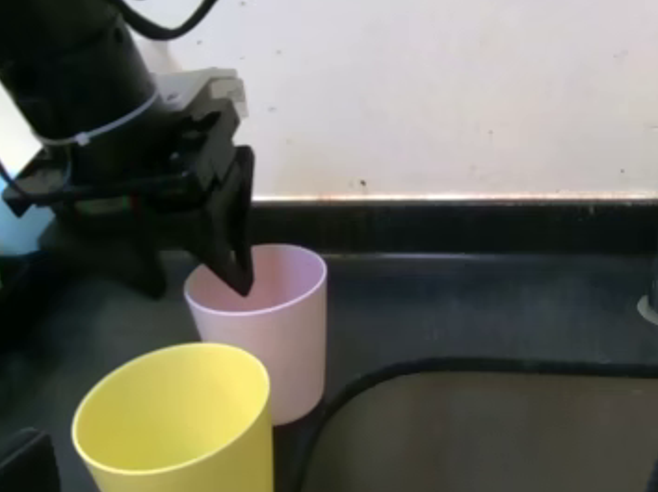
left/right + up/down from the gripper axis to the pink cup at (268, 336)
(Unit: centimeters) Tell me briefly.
The gripper should go 4.7 cm left and 10.0 cm down.
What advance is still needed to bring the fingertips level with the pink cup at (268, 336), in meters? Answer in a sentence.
The axial distance from the jaws to the pink cup at (268, 336) is 0.173 m.
